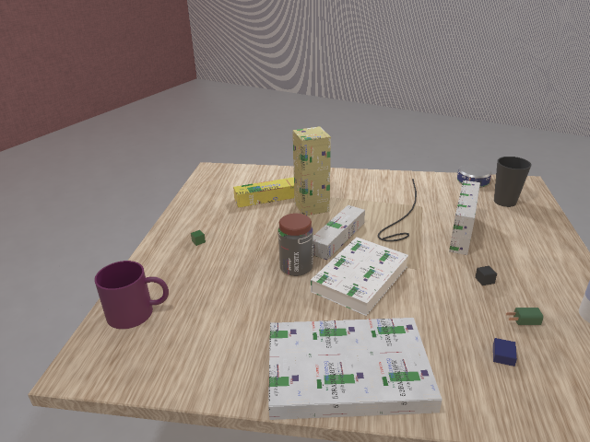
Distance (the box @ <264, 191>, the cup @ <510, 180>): 59.1cm
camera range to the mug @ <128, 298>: 82.3cm
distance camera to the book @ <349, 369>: 72.6cm
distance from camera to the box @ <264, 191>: 121.2cm
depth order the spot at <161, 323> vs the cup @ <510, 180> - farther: the cup @ <510, 180>
